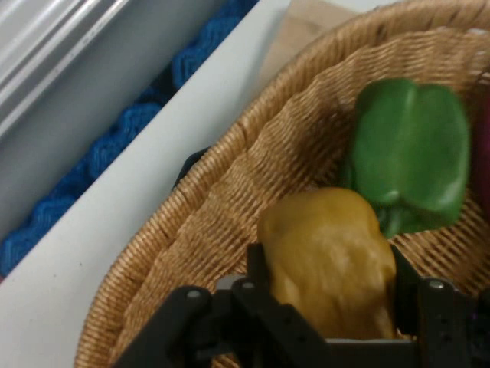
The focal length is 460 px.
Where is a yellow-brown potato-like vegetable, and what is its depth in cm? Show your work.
Pixel: (329, 256)
Edge pixels: (271, 283), (392, 254)
Apparent size = √((392 - 271)² + (283 - 254)²) = 124 px
Real size ≈ 4.2 cm
Distance from the camera = focal length × real size / apparent size = 460 × 4.2 / 124 = 15.6 cm
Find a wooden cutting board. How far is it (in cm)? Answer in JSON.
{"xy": [308, 18], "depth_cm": 33.8}
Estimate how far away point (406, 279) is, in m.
0.151
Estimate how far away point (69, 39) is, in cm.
45.4
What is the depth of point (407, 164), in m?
0.235
